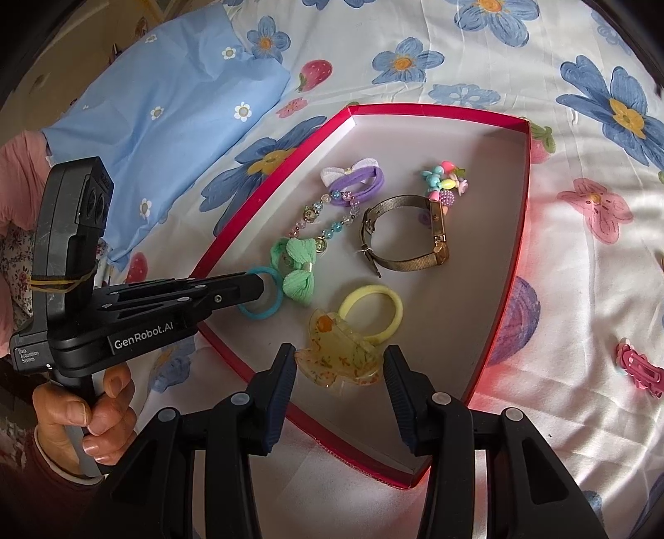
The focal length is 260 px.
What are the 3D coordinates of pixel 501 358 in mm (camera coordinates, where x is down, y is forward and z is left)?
(38, 108, -85)

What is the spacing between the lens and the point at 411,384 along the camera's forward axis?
0.088m

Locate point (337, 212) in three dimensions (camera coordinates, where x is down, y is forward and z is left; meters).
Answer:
(-0.059, 0.202, -0.001)

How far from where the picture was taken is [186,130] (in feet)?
1.419

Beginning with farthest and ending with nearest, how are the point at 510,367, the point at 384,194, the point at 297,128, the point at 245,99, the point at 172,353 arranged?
the point at 245,99
the point at 297,128
the point at 172,353
the point at 384,194
the point at 510,367

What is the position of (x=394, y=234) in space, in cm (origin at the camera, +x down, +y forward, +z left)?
(-3.5, 17.0, -4.0)

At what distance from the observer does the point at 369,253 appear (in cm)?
16.1

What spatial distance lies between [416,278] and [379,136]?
0.187 m

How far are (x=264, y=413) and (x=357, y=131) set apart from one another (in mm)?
299

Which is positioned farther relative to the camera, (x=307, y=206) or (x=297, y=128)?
(x=297, y=128)

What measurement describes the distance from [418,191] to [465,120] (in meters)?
0.115

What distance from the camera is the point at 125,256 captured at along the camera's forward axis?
1.383 feet

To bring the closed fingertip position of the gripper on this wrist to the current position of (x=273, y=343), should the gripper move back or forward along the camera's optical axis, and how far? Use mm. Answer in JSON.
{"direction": "forward", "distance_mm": 31}

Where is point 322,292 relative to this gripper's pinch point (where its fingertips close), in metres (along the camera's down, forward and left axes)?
(-0.031, 0.038, 0.010)

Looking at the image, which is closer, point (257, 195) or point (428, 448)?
point (428, 448)

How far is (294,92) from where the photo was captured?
0.508m

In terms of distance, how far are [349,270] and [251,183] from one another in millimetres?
242

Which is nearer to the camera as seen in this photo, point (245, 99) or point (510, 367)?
point (510, 367)

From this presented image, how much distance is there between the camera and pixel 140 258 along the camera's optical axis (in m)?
0.360

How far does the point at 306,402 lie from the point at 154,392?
157 mm

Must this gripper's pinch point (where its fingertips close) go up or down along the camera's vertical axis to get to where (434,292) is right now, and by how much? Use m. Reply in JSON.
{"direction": "up", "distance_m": 0.032}

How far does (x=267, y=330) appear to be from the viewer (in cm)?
16.8

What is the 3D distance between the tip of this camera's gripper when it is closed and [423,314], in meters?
0.051

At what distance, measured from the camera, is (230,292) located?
15.5 cm

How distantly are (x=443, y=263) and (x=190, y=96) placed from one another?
75.9 cm

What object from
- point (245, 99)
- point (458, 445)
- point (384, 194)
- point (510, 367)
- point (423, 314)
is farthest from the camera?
point (245, 99)

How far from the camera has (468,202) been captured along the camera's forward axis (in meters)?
0.160
